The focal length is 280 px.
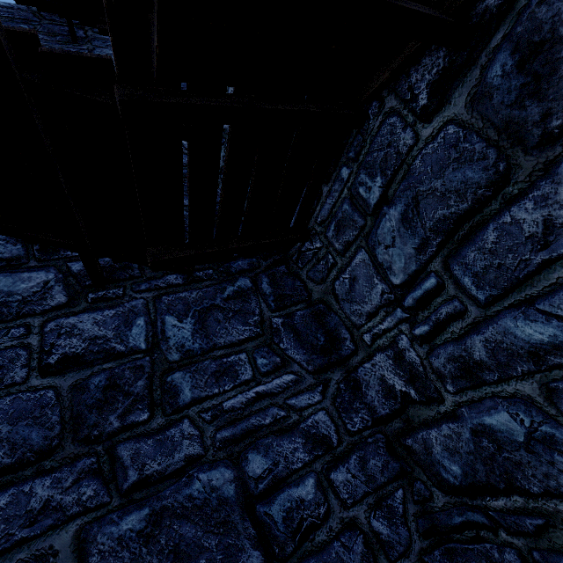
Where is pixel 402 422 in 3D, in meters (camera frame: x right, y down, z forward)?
(1.10, 1.28, 2.56)

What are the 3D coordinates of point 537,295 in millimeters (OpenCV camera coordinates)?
(1361, 72, 1494)

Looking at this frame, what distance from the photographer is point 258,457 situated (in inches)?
95.0

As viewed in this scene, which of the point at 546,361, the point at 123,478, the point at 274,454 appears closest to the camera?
the point at 546,361

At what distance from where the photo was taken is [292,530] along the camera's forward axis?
2193mm

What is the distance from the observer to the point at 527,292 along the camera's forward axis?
1533 millimetres

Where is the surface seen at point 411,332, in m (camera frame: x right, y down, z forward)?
(1.05, 0.42, 2.28)

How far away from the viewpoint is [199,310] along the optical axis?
10.0 ft

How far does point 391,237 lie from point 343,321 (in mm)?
1116

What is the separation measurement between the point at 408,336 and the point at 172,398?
2106mm

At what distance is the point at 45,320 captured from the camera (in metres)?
2.61

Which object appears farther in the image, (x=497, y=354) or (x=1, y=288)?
(x=1, y=288)

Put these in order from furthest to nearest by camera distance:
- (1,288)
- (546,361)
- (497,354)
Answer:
1. (1,288)
2. (497,354)
3. (546,361)

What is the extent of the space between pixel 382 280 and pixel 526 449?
4.60 feet

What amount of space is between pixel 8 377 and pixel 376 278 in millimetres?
3176

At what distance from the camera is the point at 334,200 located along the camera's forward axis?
2.76 meters

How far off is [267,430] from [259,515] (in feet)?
1.96

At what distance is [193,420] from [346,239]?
2.15 metres

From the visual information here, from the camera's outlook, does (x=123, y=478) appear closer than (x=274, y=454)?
Yes

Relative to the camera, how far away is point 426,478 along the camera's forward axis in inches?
94.6

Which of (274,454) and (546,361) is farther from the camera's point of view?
(274,454)

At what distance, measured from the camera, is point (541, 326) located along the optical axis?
4.95 feet

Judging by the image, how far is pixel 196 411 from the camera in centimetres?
250
